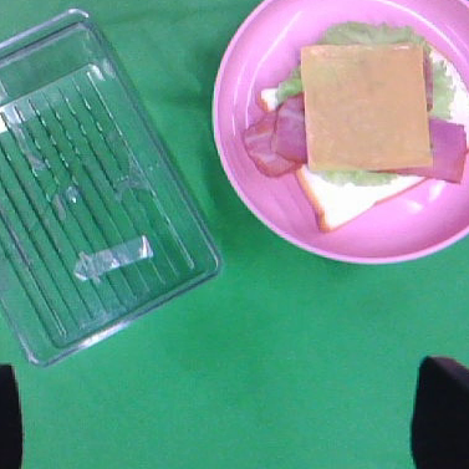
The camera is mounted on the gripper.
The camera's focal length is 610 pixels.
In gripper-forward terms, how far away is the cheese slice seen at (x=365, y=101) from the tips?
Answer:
It's 0.314 meters.
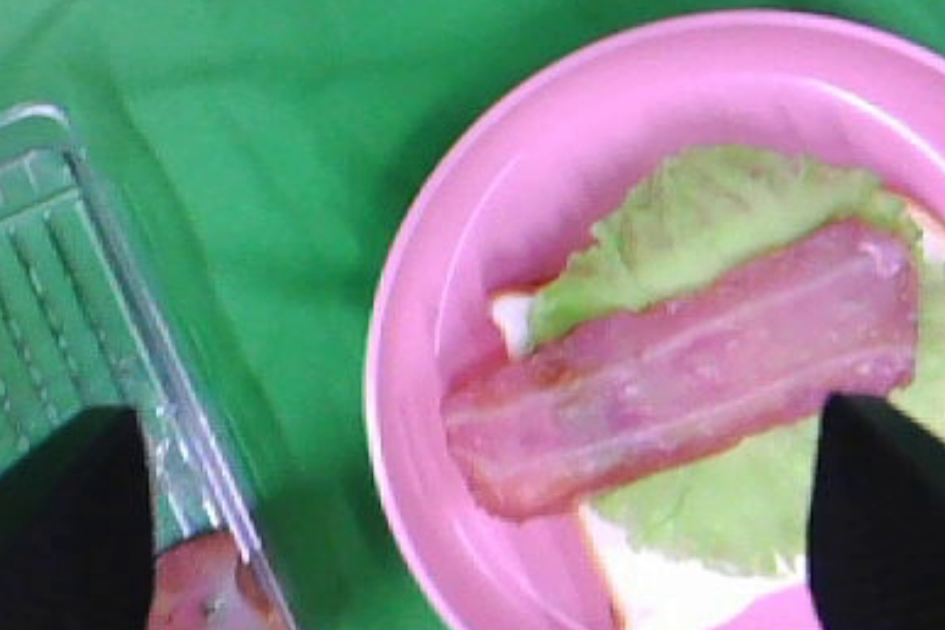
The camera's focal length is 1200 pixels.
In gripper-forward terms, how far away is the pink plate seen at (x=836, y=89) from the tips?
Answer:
It's 0.229 meters.
